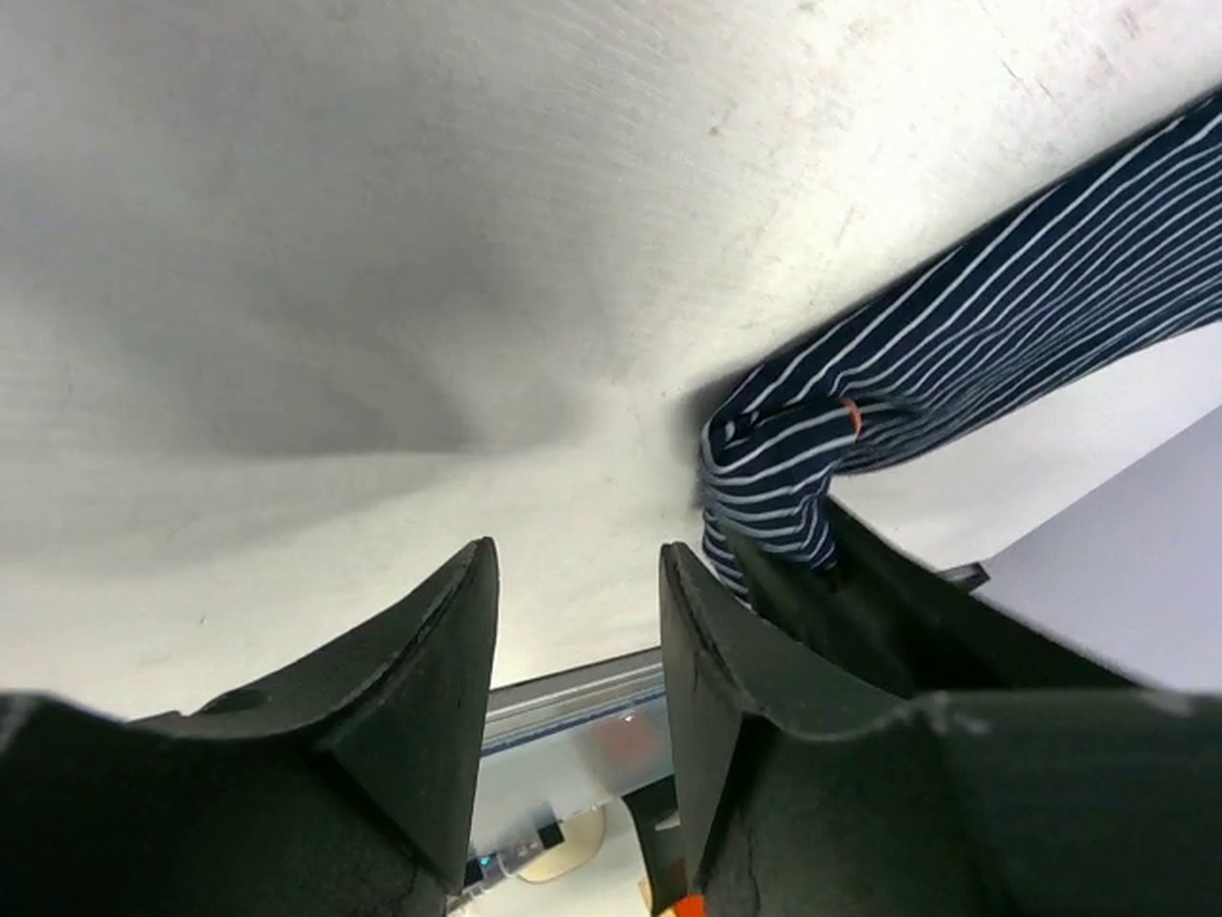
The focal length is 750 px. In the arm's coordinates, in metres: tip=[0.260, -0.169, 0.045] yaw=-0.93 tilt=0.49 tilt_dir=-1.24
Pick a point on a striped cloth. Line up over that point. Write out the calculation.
Striped cloth: pixel (1100, 268)
Where the gripper would land: (517, 429)
Gap right in the picture ≈ 0.164 m
Gap up in the picture ≈ -0.010 m (as if seen from straight overhead; perspective puts the point's pixel above the landing spot)
Picture right, in the arm's axes = (cos(yaw), sin(yaw)) = (cos(-0.93), sin(-0.93)) = (0.598, -0.802)
Picture up, in the arm's axes = (-sin(yaw), cos(yaw)) = (0.802, 0.598)
Move = gap right · picture right + gap up · picture up = 0.164 · (0.598, -0.802) + (-0.010) · (0.802, 0.598) = (0.090, -0.138) m
Target = tip + move = (0.260, -0.169) + (0.090, -0.138) = (0.350, -0.307) m
Distance to move = √(0.090² + (-0.138)²) = 0.165 m
Lined up before moving (within 0.02 m)? 0.165 ≥ 0.02, so no
